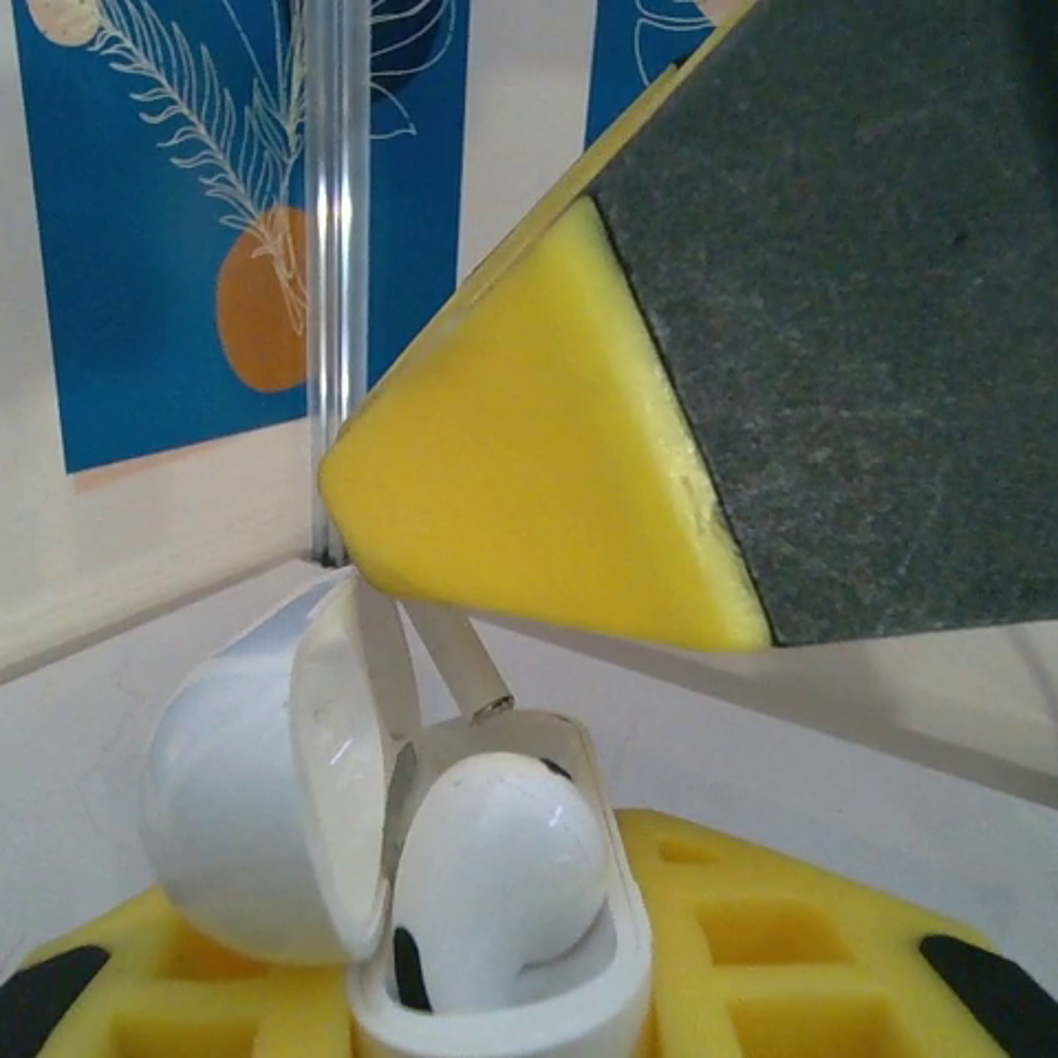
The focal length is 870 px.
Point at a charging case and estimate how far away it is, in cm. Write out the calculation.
Pixel: (292, 770)
Edge pixels: (190, 677), (644, 1019)
Size in the image = √((644 - 190)² + (1019 - 677)²) = 568 px
True size ≈ 3.6 cm
Distance = focal length × true size / size in the image = 870 × 3.6 / 568 = 5.5 cm
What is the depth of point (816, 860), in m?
0.483
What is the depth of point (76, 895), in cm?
42.3
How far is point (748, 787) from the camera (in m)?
0.542
